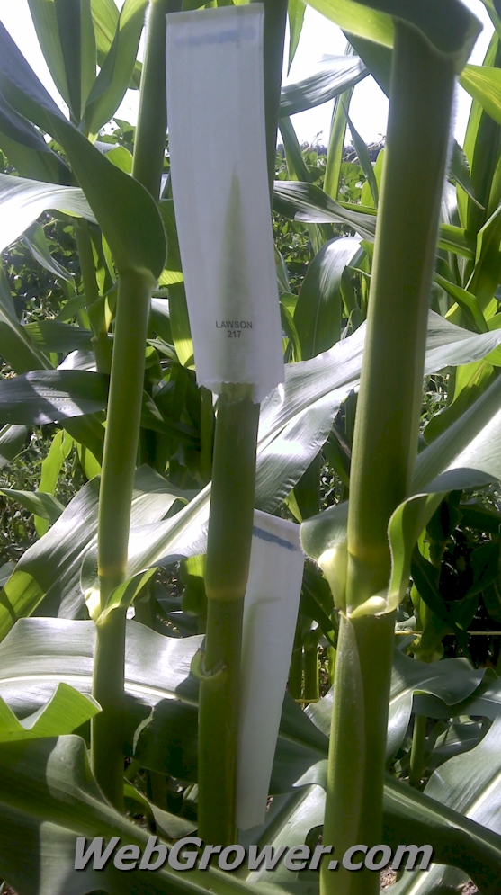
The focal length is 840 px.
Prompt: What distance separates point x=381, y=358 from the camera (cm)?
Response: 34.6

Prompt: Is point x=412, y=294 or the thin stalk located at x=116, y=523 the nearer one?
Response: point x=412, y=294

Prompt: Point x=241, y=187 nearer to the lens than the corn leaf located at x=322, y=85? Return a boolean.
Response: True

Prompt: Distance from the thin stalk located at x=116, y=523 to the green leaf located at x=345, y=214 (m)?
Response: 0.309

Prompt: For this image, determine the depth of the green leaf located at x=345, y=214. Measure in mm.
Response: 640

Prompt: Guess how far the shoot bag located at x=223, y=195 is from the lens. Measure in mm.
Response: 379

